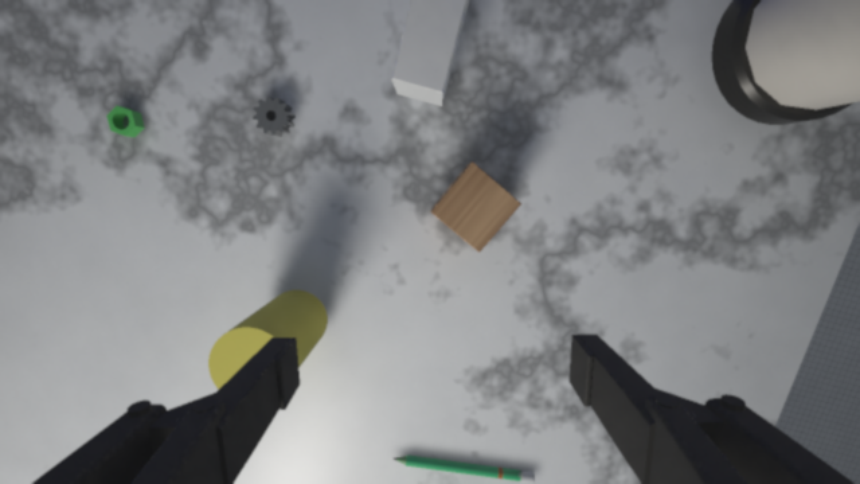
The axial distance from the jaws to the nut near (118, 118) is 13.7 centimetres.
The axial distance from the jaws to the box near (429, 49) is 10.4 centimetres.
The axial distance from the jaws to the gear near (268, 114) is 13.2 centimetres.
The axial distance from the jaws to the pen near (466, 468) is 11.7 centimetres.
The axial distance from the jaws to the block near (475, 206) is 9.9 centimetres.
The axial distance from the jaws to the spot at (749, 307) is 12.9 centimetres.
